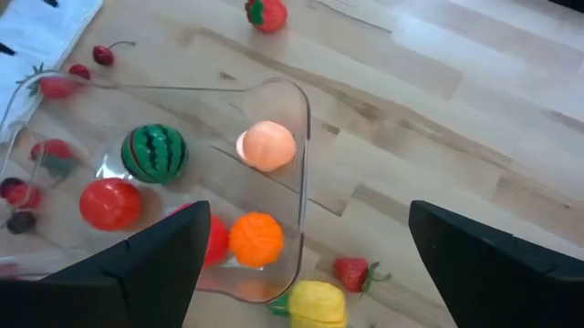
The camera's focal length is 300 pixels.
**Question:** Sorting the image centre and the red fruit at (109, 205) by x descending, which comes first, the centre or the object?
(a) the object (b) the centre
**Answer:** (b)

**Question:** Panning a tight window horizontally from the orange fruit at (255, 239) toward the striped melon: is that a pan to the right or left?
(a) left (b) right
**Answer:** (a)

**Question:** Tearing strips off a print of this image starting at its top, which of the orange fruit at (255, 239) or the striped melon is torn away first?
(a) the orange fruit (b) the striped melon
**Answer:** (b)

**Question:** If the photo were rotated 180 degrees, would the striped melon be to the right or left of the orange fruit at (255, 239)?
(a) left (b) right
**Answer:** (b)

